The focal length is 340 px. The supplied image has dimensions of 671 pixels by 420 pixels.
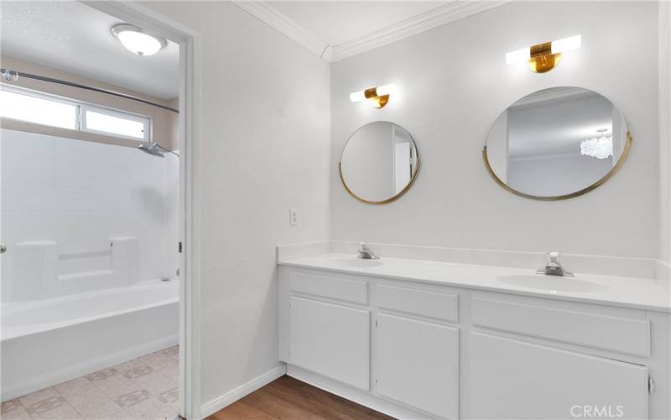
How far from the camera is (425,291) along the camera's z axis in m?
1.72

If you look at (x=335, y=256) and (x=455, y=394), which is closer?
(x=455, y=394)

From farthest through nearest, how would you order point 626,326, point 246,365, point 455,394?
point 246,365, point 455,394, point 626,326

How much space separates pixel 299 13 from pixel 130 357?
2.79m

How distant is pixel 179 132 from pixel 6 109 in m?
2.12

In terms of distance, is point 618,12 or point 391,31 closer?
point 618,12

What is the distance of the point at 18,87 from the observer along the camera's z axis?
2.83 metres

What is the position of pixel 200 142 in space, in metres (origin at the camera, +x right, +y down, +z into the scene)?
(-0.75, -0.37, 1.86)

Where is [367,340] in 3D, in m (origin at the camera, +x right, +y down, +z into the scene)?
(0.18, 0.74, 1.91)

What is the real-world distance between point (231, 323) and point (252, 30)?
6.07 feet

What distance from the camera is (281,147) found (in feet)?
7.77

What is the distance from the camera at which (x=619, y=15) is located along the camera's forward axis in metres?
1.75

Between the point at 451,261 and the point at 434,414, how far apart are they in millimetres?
904

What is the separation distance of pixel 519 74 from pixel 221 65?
5.79 feet

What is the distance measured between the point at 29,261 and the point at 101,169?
98cm

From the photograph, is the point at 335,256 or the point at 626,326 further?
the point at 335,256

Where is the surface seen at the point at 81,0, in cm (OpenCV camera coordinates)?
(-106, -87, 140)

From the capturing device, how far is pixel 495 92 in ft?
6.80

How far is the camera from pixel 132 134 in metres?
3.63

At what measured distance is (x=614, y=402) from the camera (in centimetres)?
127

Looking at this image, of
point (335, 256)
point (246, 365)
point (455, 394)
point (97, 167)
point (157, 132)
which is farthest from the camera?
point (157, 132)

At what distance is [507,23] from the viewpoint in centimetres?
204

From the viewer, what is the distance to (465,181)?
85.5 inches
